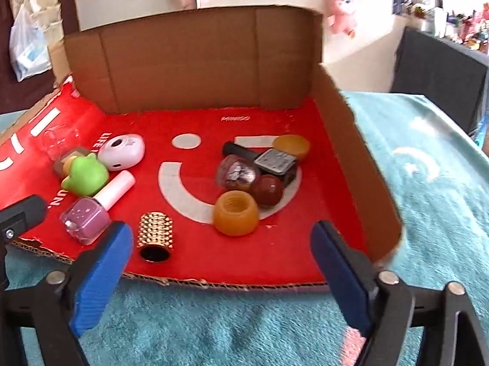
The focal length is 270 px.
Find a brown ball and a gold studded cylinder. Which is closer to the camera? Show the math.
Brown ball: at (267, 191), depth ≈ 20.4 cm
Gold studded cylinder: at (153, 245), depth ≈ 16.7 cm
Compare the depths: 16.7 < 20.4
Closer to the camera: gold studded cylinder
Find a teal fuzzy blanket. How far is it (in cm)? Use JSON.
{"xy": [170, 349], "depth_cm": 12.7}
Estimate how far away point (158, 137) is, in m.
0.31
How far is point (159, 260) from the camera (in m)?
0.18
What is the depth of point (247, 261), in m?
0.18
